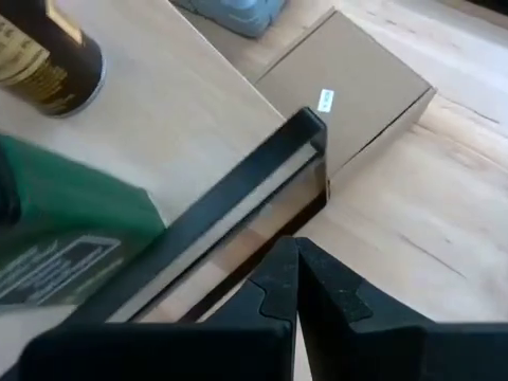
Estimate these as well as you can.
**Question:** To get the tan cardboard cube located at (x=352, y=86) closer to the gripper, should someone slide it right or left in the camera image?
**Answer:** Left

**Question:** If arms enter from the left and right edges of the photo and the nearer arm always does the grasp, should the right arm take the tan cardboard cube located at (x=352, y=86)?
**Answer:** Yes

**Question:** A puck slides from the dark tin located at (x=35, y=243) horizontally toward the right border of the image. Will it go over the image's central vertical line?
**Answer:** Yes

